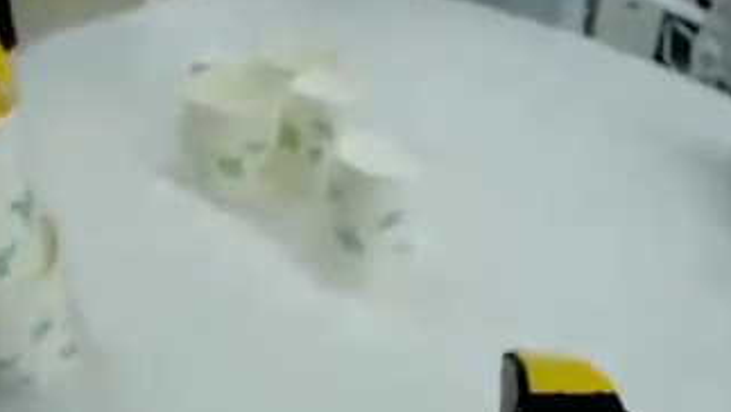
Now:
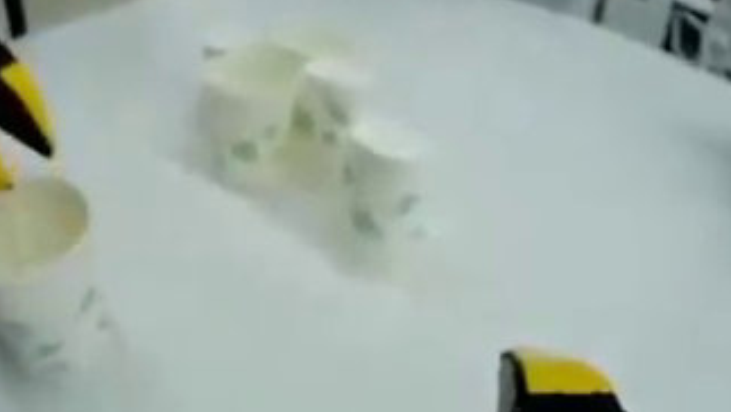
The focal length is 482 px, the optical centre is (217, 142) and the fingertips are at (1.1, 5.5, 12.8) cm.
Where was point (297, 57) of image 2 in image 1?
[284, 72]
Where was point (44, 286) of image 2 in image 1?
[25, 301]
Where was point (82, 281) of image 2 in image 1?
[67, 293]
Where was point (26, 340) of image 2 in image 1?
[8, 352]
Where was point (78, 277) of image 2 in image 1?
[59, 292]
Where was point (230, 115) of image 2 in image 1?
[216, 130]
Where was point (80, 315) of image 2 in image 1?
[64, 327]
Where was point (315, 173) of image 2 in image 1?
[301, 189]
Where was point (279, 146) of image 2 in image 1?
[265, 161]
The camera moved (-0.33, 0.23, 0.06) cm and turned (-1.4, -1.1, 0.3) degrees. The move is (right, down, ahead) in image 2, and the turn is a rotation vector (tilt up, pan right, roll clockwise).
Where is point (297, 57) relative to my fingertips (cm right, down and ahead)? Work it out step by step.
Match in image 1: (284, 72)
Lens distortion: small
Corrected for the turn = (284, 72) rotated by (1.4, 1.1, -0.3) degrees = (293, 59)
Shift in x = 293 - 297 = -4 px, too small to triangulate
Depth by eye ≈ 35.4 cm
Right of the camera ≈ 6.0 cm
Down from the camera ≈ -6.4 cm
From the fingertips = (right, down, depth) - fingertips = (6.0, -6.4, 35.4) - (1.1, 5.5, 12.8) = (4.9, -11.9, 22.6) cm
Between the fingers? no
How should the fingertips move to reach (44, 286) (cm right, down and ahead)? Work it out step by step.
Match in image 1: (25, 301)
Lens distortion: too large to triangulate
Depth by eye ≈ 17.2 cm
Right of the camera ≈ -6.7 cm
Down from the camera ≈ 5.6 cm
From the fingertips = (right, down, depth) - fingertips = (-6.7, 5.6, 17.2) - (1.1, 5.5, 12.8) = (-7.8, 0.1, 4.4) cm
Between the fingers? no
